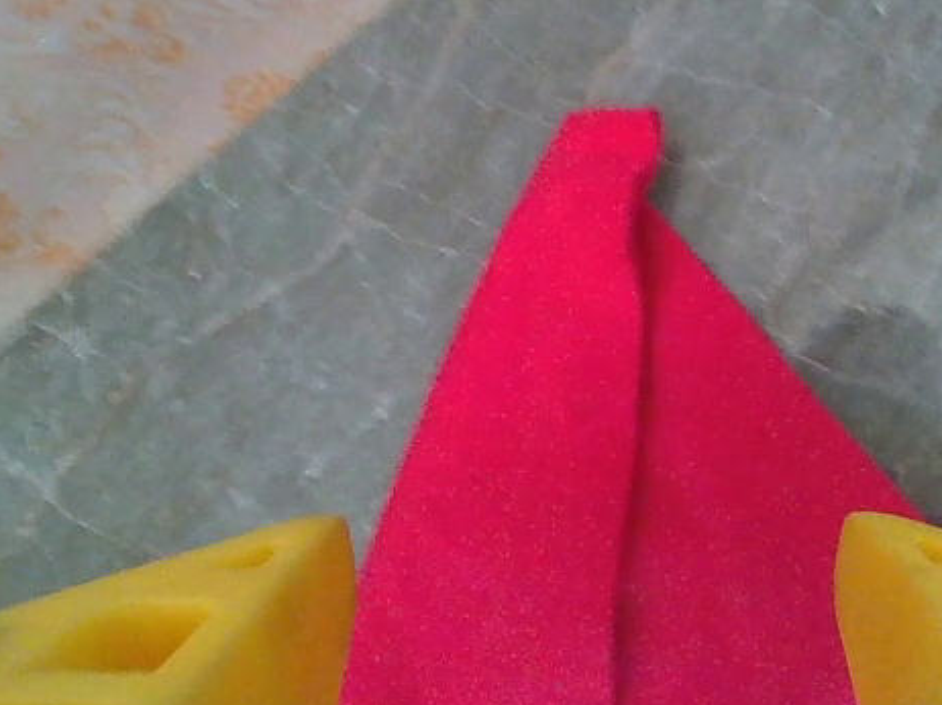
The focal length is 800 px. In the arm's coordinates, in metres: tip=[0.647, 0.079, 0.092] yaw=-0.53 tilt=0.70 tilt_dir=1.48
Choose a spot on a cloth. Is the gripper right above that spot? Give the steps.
Cloth: at (598, 565)
Where the gripper would land: (705, 488)
Error right in the picture ≈ -0.021 m
Error up in the picture ≈ -0.014 m
Picture right, in the arm's axes = (cos(yaw), sin(yaw)) = (cos(-0.53), sin(-0.53)) = (0.863, -0.506)
Picture up, in the arm's axes = (-sin(yaw), cos(yaw)) = (0.506, 0.863)
Move = error right × picture right + error up × picture up = -0.021 × (0.863, -0.506) + (-0.014) × (0.506, 0.863) = (-0.025, -0.001) m
Target = tip + move = (0.647, 0.079) + (-0.025, -0.001) = (0.622, 0.078) m
Length of the move = √((-0.025)² + (-0.001)²) = 0.025 m
Lined up (within 0.02 m)? 0.025 ≥ 0.02, so no
